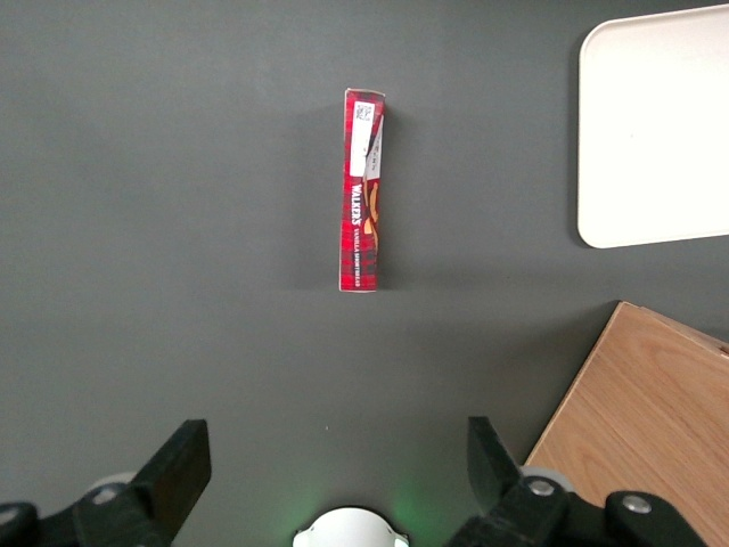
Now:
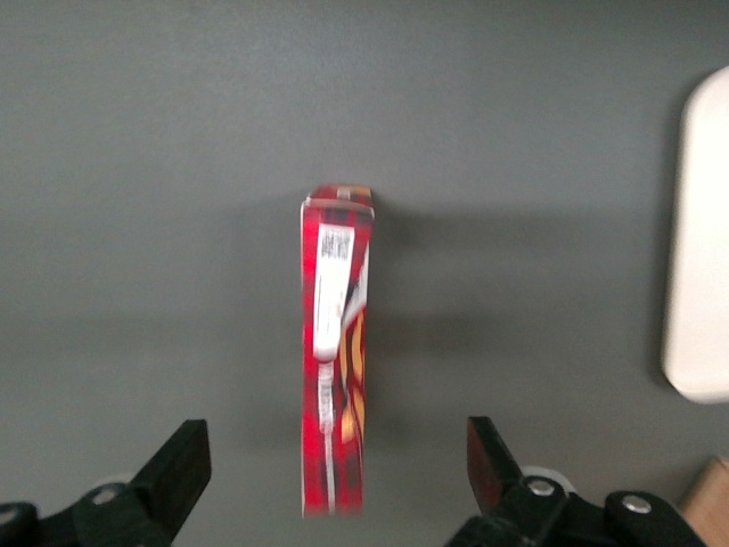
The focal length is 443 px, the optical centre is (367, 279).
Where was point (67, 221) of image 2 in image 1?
[193, 122]
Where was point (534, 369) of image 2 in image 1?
[491, 228]
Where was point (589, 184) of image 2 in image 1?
[522, 99]
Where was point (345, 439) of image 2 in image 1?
[367, 237]
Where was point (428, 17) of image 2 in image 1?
out of view
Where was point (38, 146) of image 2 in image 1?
[179, 73]
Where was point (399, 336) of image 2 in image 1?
[400, 203]
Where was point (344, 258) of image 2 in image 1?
[368, 120]
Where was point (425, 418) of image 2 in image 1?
[418, 263]
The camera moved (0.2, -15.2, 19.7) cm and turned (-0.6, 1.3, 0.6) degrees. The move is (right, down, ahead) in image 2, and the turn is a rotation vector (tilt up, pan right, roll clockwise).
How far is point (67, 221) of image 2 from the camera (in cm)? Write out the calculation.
Same point in image 1: (193, 122)
Lens distortion: small
With the camera's turn undone = (193, 122) rotated by (0.6, -1.3, -0.6) degrees = (179, 117)
Parallax in x = 179 - 67 = 112 px
Pixels from centre = 179 - 367 = -188 px
Depth = (focal length * move right - pixels from centre * move ahead) / parallax = (443 * 0.2 - (-188) * 19.7) / 112 = (88.6 - (-3703.6)) / 112 = 3792.2 / 112 = 33.9 cm
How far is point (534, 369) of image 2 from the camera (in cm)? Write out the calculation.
Same point in image 1: (491, 228)
Lens distortion: small
With the camera's turn undone = (491, 228) rotated by (0.6, -1.3, -0.6) degrees = (480, 222)
Parallax in y = 222 - 369 = -147 px
Pixels from centre = 222 - 279 = -57 px
Depth = (focal length * move down - pixels from centre * move ahead) / parallax = (443 * (-15.2) - (-57) * 19.7) / (-147) = (-6733.6 - (-1122.9)) / (-147) = -5610.7 / (-147) = 38.2 cm
